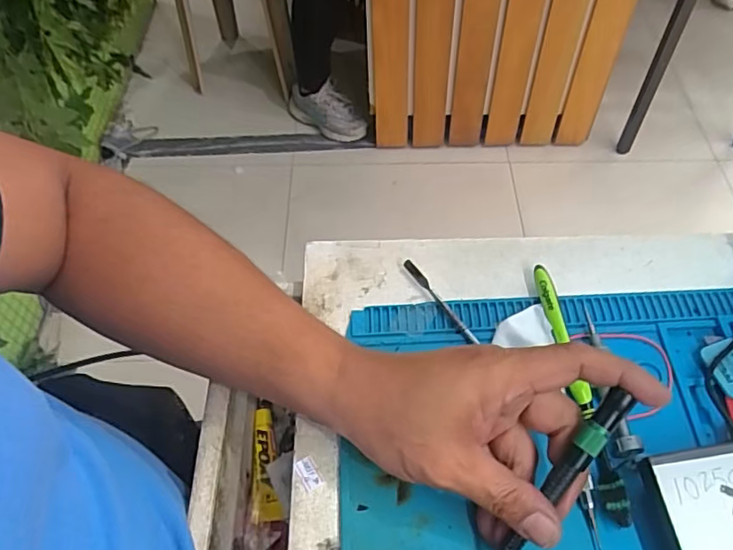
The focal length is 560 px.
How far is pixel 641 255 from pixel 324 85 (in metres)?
1.338

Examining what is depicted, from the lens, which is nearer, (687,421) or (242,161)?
(687,421)

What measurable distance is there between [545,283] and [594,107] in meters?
1.312

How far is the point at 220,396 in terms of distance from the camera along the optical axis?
0.393 meters

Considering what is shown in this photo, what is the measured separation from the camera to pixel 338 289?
0.423 metres

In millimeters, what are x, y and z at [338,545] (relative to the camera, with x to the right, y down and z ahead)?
(-16, 156, 312)

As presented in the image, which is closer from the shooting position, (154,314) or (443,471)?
(443,471)

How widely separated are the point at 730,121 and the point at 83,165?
1.828 m

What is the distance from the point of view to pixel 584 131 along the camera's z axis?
5.194 feet

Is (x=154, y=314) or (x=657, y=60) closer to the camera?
(x=154, y=314)

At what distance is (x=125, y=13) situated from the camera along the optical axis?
1.637 metres

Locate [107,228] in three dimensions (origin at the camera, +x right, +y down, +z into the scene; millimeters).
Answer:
(-152, -26, 350)

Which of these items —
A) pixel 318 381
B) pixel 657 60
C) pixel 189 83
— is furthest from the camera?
pixel 189 83

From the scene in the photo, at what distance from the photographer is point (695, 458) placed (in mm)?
309

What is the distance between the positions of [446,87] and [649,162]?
623 millimetres

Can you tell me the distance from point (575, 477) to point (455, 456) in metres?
0.068

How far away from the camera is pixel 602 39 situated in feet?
4.540

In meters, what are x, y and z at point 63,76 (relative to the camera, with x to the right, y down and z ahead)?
(-0.695, -0.452, 1.411)

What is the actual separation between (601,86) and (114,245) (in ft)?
4.724

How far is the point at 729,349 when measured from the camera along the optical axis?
0.357 metres

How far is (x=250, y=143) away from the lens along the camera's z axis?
1.721 metres

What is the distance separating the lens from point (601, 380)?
276 mm

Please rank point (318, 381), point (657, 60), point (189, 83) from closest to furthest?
point (318, 381)
point (657, 60)
point (189, 83)
